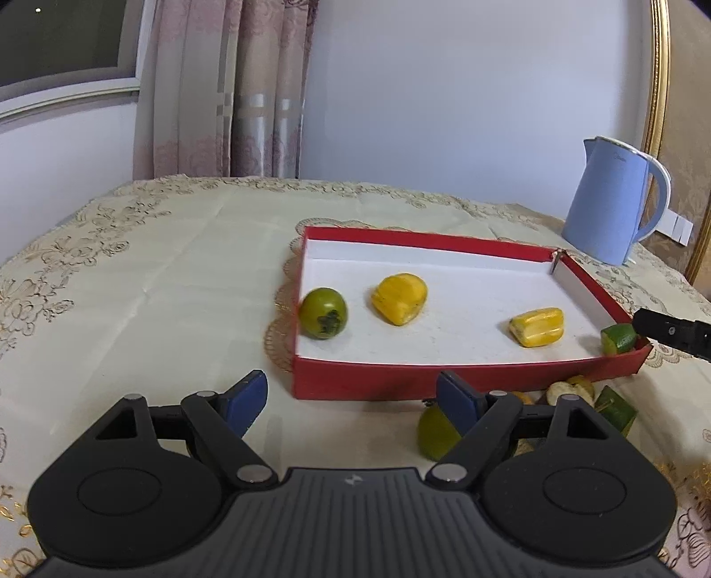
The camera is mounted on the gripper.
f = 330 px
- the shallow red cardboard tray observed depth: 336 millimetres
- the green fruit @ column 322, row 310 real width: 33 millimetres
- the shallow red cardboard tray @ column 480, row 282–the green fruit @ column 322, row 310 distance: 196 millimetres
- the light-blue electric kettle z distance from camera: 480 millimetres
